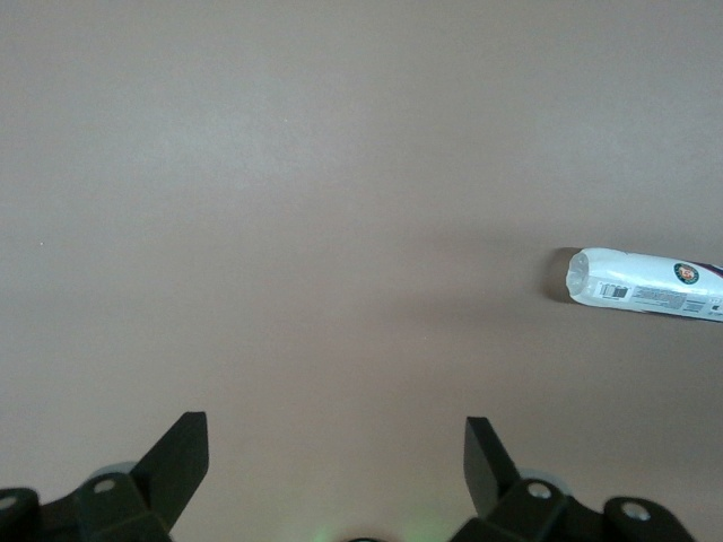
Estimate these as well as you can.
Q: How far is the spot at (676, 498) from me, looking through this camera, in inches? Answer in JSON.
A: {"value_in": 26.5}
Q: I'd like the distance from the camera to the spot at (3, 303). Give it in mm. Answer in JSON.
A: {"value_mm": 625}
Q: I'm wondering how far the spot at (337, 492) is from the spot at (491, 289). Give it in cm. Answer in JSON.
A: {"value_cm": 39.4}
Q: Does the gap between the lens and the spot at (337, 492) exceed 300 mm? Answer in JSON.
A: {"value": true}
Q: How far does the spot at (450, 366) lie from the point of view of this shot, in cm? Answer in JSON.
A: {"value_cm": 63.4}
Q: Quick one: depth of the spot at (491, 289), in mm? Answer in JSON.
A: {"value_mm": 610}
